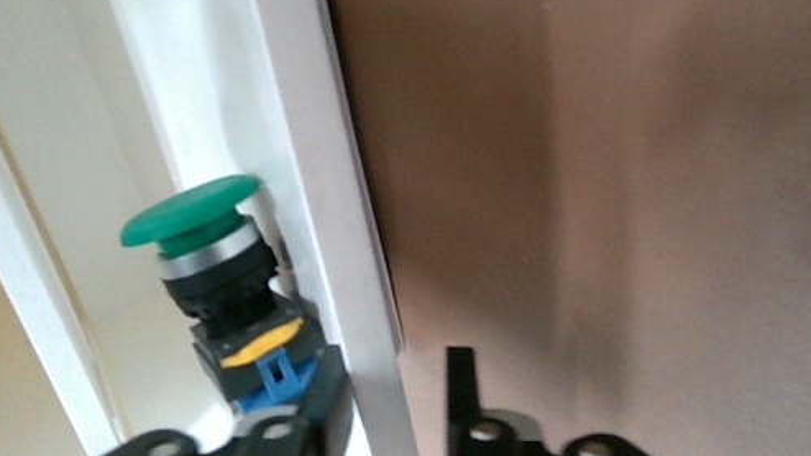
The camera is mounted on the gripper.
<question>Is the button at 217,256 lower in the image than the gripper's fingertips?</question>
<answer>no</answer>
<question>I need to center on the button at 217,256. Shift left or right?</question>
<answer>left</answer>
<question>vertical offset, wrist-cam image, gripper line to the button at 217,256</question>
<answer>up 3.1 centimeters</answer>
